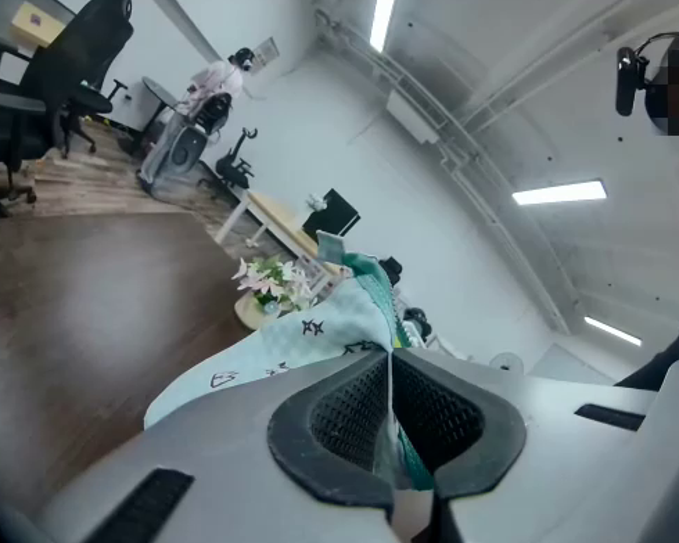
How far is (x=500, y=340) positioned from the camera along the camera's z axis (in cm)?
376.0

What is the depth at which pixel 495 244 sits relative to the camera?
3.32m

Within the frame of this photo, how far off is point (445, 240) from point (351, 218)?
2.27 metres

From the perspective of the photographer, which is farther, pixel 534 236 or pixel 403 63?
pixel 534 236

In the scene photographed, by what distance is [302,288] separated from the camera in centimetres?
57.9

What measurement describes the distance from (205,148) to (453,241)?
485.4 cm

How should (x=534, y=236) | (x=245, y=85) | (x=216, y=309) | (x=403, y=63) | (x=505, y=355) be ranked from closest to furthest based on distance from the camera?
1. (x=216, y=309)
2. (x=403, y=63)
3. (x=245, y=85)
4. (x=534, y=236)
5. (x=505, y=355)

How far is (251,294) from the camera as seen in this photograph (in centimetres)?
56.7

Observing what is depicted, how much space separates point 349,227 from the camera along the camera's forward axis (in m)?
2.37

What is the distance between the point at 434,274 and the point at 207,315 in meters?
3.65

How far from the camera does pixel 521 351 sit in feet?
12.52

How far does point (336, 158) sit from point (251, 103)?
6.329 feet

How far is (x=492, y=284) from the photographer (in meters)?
3.50

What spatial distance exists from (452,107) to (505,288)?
364.9cm

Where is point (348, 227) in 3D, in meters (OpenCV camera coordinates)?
(0.095, -0.495, 2.358)

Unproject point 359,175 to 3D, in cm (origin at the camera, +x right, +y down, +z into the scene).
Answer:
(29.5, -160.0, 325.8)

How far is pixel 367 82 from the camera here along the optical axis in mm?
2854

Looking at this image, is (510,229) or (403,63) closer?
(403,63)

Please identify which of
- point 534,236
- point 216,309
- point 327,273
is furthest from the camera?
point 534,236

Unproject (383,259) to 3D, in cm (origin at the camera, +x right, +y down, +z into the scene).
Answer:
(74.0, -19.6, 352.7)

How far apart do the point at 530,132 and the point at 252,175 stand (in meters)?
4.07

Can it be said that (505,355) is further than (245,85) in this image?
Yes

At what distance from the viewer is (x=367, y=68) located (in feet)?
8.86
